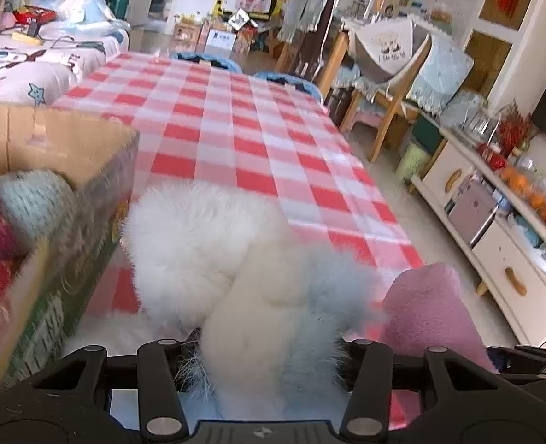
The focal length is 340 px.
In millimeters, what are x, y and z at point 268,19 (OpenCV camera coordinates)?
(-45, -2378, 3516)

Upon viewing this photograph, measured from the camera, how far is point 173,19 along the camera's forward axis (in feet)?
11.377

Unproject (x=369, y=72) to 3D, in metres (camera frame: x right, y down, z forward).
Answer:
(0.594, -0.938, 1.935)

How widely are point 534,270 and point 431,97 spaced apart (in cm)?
111.9

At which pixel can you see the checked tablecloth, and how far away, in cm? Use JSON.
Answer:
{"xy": [238, 113], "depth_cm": 63.0}

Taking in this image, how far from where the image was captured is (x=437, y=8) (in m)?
1.830

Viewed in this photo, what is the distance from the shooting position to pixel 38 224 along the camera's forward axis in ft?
0.683

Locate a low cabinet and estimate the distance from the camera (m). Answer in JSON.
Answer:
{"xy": [516, 238], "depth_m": 1.146}

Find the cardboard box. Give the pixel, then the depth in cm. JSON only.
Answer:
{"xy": [54, 136], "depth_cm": 24.3}

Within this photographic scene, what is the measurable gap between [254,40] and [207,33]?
60.5 centimetres

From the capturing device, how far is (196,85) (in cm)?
70.3

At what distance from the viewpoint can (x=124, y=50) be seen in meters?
1.314

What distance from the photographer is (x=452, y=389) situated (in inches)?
2.57

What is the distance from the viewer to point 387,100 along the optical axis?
72.73 inches

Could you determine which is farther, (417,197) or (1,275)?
(417,197)

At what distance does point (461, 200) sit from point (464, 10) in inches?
59.57

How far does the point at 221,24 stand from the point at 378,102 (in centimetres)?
248.0

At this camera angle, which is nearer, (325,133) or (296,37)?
(325,133)

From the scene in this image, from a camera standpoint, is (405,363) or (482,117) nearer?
(405,363)

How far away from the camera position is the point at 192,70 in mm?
799
